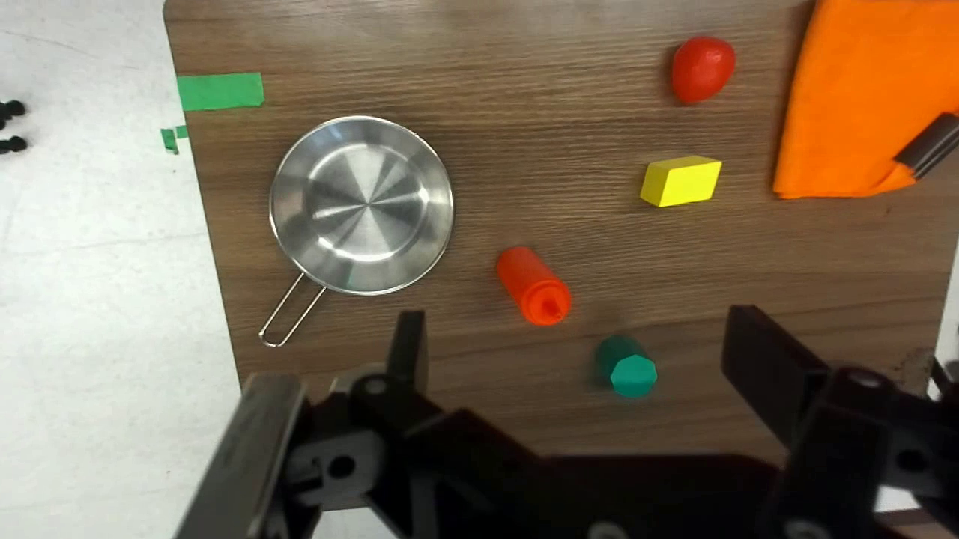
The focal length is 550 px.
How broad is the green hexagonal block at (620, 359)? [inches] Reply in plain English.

The real width of the green hexagonal block at (620, 359) is roughly 1.4 inches.

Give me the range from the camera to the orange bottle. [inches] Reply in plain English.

The estimated depth of the orange bottle from the camera is 15.4 inches.

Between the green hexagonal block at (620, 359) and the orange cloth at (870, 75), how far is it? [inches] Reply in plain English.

As the crow flies, the orange cloth at (870, 75) to the green hexagonal block at (620, 359) is 12.0 inches.

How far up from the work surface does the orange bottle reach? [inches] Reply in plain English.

The orange bottle rises 3.5 inches from the work surface.

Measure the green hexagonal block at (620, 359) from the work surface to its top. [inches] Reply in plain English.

The green hexagonal block at (620, 359) rises 3.2 inches from the work surface.

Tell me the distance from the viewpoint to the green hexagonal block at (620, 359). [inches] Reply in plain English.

Relative to the camera, the green hexagonal block at (620, 359) sits at a depth of 16.5 inches.

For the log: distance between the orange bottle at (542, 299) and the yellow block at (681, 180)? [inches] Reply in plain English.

From the orange bottle at (542, 299) to the yellow block at (681, 180) it is 5.7 inches.

